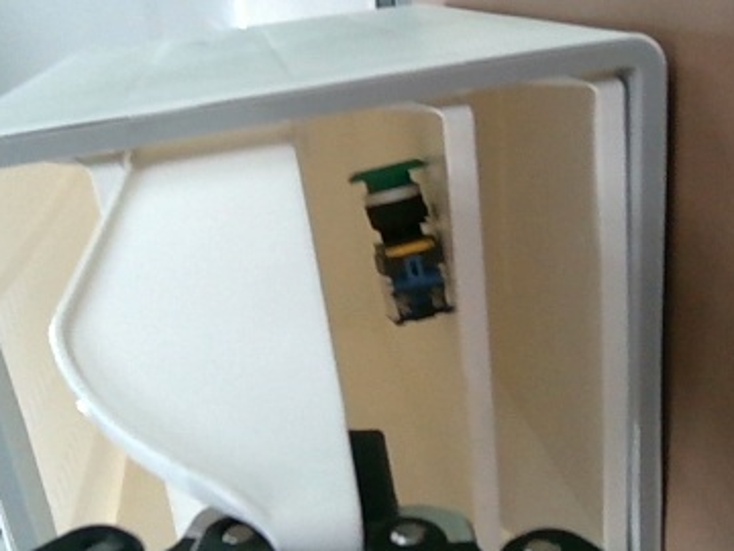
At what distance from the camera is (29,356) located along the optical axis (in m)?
0.343

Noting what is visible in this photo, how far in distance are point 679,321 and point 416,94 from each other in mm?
158

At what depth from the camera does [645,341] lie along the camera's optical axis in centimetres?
35.4

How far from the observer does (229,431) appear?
0.155 metres

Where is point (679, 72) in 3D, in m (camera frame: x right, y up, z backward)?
(0.127, 0.082, -0.309)

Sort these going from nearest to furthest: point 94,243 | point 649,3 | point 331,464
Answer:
point 331,464
point 94,243
point 649,3

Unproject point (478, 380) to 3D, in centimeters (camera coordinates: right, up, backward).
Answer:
(4.9, -4.6, -35.2)

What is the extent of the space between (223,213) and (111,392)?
88mm

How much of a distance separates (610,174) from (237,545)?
256 mm

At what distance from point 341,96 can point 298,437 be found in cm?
16.7

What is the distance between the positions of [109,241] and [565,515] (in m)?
0.314

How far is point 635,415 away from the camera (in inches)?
14.67

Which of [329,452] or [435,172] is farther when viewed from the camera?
[435,172]

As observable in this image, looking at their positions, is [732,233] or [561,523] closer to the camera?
[732,233]

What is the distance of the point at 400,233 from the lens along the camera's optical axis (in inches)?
15.10

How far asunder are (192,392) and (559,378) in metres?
0.314

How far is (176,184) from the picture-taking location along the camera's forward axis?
0.269 m

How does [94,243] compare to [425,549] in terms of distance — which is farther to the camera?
[94,243]

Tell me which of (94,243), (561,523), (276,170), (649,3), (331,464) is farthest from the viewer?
(561,523)

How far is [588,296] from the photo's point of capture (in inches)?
14.95

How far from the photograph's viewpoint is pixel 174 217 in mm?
246

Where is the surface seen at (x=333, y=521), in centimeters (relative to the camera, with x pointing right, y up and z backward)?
(-0.5, -4.0, -13.3)

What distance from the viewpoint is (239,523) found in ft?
0.424
